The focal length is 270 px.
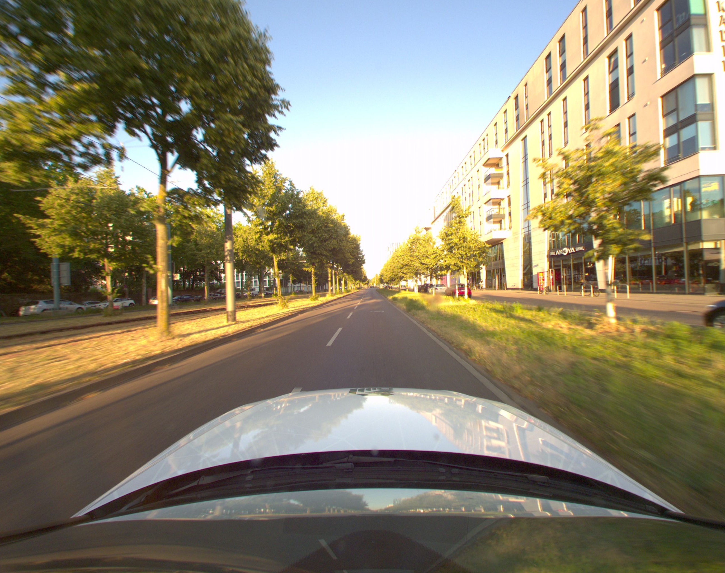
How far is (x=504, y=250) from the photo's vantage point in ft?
127

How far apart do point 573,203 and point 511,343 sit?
4.73m

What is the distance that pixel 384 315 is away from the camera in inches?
552

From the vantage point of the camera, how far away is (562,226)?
779 centimetres

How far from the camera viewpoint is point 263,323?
10730 millimetres

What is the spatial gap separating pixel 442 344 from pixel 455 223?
1294 centimetres

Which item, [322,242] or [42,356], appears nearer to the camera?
[42,356]

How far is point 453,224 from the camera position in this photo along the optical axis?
17.8 metres

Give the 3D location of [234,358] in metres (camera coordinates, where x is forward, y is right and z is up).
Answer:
(6.01, -2.94, -1.60)

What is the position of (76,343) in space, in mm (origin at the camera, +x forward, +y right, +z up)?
(7823, -8386, -1670)

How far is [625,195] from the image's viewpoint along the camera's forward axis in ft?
22.4

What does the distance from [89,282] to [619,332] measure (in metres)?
84.4

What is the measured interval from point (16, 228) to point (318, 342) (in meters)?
39.1

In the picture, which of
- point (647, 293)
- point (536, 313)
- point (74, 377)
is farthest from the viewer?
point (647, 293)

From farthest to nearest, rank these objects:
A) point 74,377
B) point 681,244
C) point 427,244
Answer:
1. point 427,244
2. point 681,244
3. point 74,377

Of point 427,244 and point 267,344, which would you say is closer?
point 267,344

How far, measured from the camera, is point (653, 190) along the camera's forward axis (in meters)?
6.91

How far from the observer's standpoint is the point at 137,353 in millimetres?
6058

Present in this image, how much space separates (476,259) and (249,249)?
30727 mm

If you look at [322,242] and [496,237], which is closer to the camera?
[322,242]

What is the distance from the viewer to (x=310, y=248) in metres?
24.8

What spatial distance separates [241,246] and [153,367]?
33.4 metres

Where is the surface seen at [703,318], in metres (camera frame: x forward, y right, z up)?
(6.57, 8.15, -0.80)
